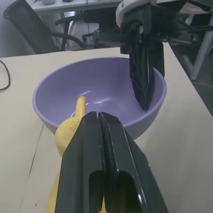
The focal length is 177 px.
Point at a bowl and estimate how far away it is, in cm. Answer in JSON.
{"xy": [99, 91], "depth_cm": 24.4}
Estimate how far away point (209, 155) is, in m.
0.31
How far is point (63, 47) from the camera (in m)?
1.36
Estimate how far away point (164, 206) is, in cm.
5.3
